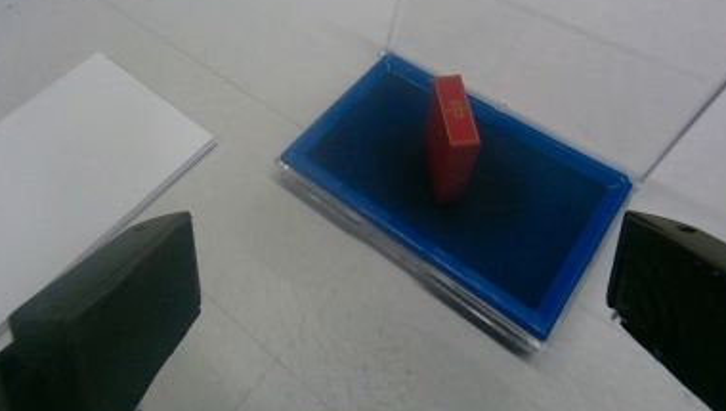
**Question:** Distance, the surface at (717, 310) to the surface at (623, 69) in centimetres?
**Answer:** 20.4

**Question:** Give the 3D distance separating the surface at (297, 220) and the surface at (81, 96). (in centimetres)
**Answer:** 15.2

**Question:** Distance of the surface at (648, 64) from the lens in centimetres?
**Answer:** 22.7

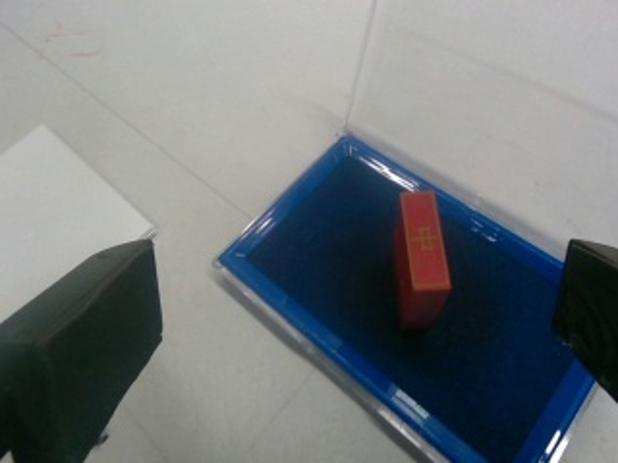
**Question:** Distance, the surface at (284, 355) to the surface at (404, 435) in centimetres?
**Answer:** 5.2

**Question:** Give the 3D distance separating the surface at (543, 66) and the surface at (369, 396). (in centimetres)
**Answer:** 19.7

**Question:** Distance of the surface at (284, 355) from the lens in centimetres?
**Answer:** 16.6

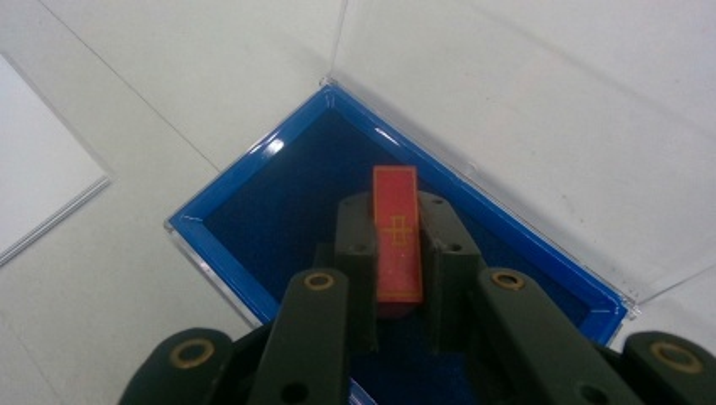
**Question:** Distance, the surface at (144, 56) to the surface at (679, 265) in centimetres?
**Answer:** 24.8

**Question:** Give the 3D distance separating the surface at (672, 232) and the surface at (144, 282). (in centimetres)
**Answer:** 20.3

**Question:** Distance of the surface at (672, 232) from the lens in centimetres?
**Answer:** 14.1

